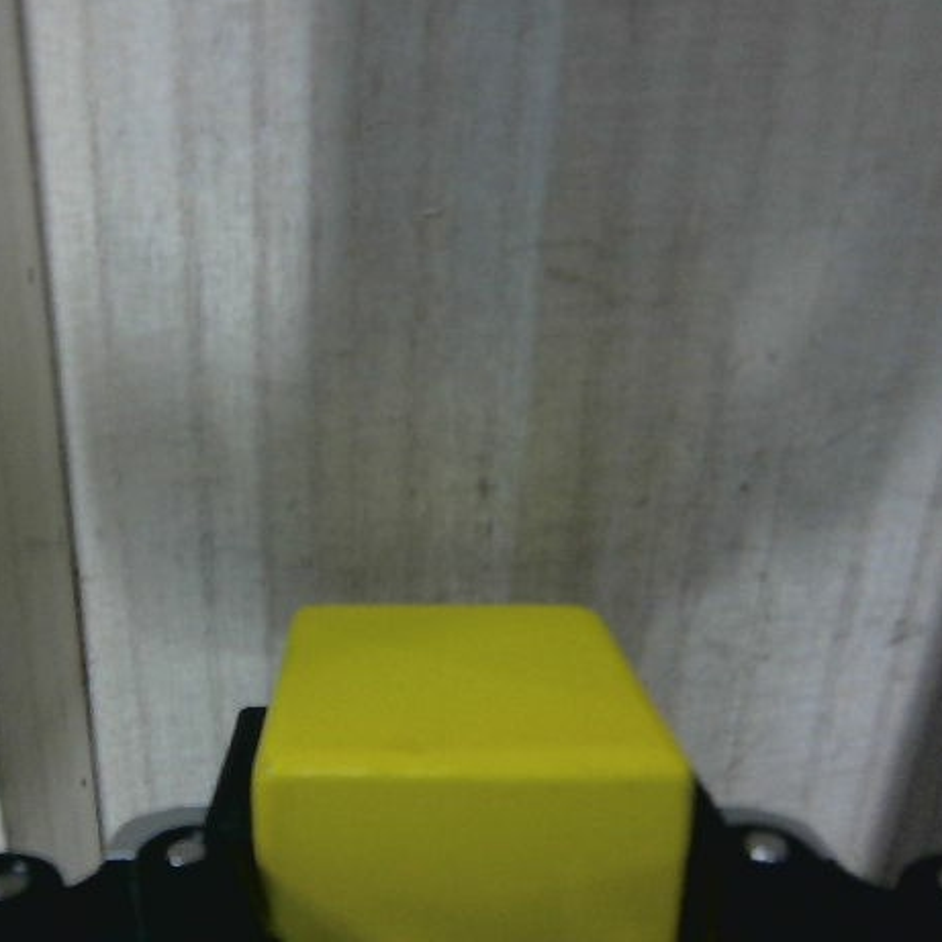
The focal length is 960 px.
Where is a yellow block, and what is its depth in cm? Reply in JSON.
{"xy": [473, 777], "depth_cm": 11.3}
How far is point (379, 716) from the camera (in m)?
0.12
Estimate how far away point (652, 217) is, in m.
0.14
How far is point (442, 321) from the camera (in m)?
0.15
